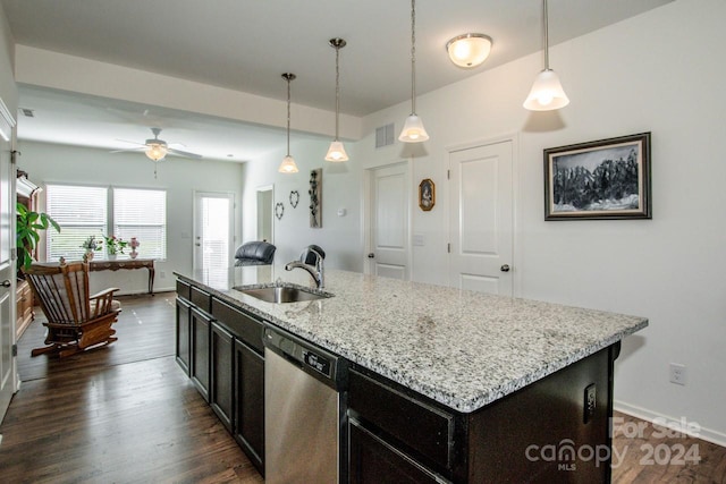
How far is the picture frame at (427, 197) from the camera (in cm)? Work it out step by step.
Edge pixels: (426, 178), (426, 211)
Physical size ≈ 35.8 cm
Size in the image = 211 - 178 = 33 px
Focal length ≈ 380 px
Depth = focal length · physical size / size in the image = 380 · 35.8 / 33 = 412.2 cm
